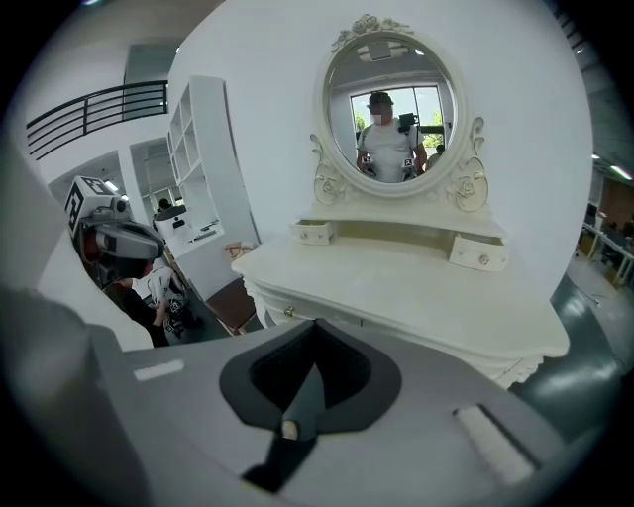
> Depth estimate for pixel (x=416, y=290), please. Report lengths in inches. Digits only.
11.3
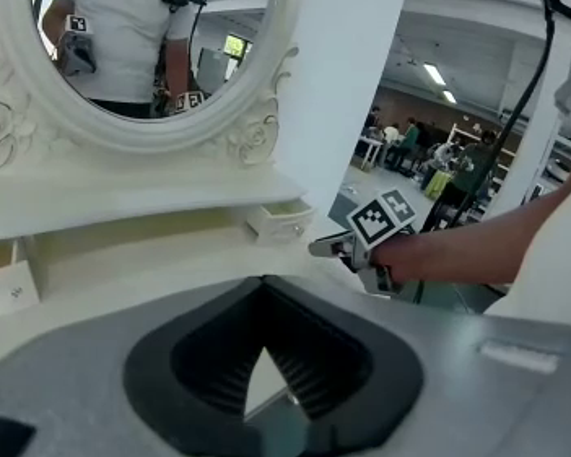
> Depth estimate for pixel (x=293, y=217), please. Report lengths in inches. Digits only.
20.9
